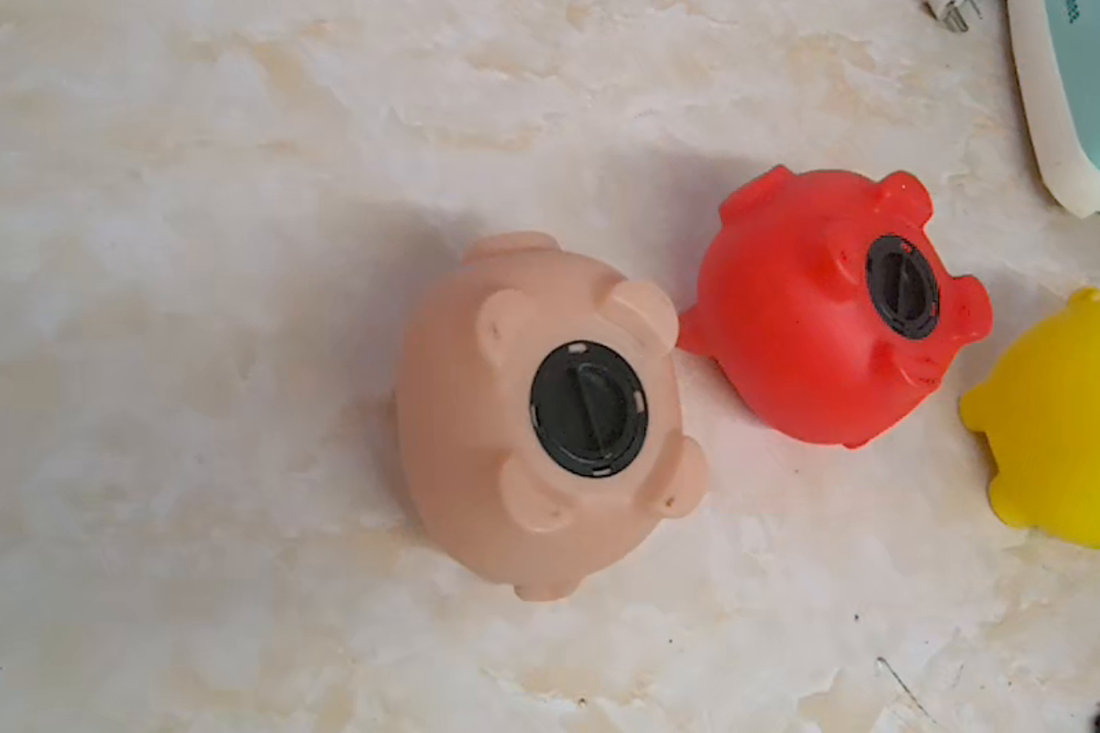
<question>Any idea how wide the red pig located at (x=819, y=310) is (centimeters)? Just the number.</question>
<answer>11.5</answer>
